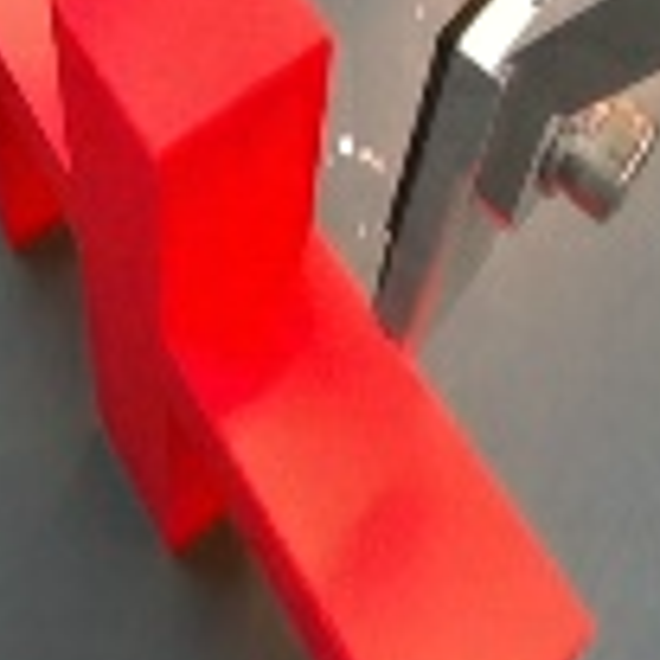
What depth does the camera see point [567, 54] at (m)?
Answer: 0.109m
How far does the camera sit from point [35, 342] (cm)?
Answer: 23.2cm
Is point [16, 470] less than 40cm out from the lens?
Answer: yep
